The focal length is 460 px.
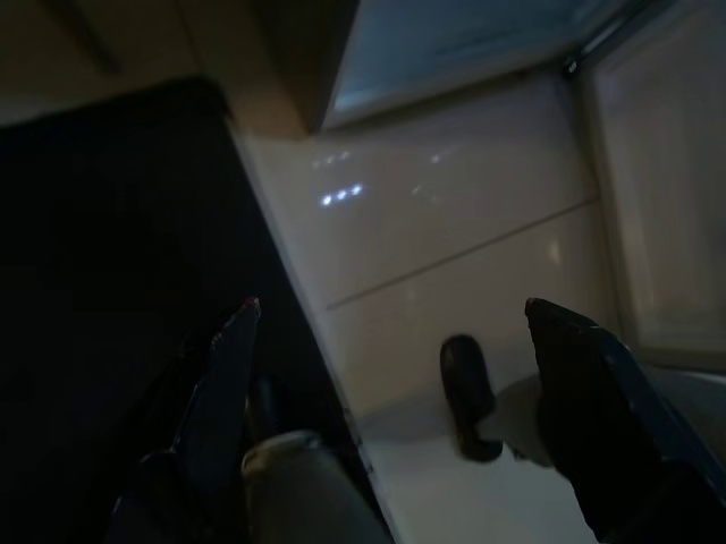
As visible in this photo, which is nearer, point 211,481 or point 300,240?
point 211,481

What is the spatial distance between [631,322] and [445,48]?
0.524m

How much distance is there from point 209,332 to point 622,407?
0.242 feet

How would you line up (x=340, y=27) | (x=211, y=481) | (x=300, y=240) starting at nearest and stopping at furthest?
(x=211, y=481) < (x=340, y=27) < (x=300, y=240)

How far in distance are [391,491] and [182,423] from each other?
0.641 meters

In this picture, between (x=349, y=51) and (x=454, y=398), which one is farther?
(x=454, y=398)

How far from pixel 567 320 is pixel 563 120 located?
789mm

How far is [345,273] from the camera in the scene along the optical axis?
2.136 ft

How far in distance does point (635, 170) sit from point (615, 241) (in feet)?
0.390

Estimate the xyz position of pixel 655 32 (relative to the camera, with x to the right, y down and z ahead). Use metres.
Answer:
(0.390, -0.319, 0.599)

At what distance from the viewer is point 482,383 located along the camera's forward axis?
0.653 meters

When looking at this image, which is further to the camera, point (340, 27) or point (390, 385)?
point (390, 385)

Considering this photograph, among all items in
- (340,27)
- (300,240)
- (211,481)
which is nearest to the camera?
(211,481)

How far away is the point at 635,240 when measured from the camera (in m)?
0.716

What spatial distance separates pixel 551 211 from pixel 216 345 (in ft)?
2.461

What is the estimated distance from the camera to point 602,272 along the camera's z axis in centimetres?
74.6

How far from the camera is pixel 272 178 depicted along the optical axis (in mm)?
634

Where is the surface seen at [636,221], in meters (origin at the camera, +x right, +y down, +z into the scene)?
(0.432, -0.078, 0.709)

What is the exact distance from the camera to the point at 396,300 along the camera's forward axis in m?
0.666

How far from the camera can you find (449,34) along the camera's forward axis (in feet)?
1.747

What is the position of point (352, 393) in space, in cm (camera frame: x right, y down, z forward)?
(-1.4, 17.2, 63.7)

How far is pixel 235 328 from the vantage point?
3.66 inches

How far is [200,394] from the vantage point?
7.3 cm
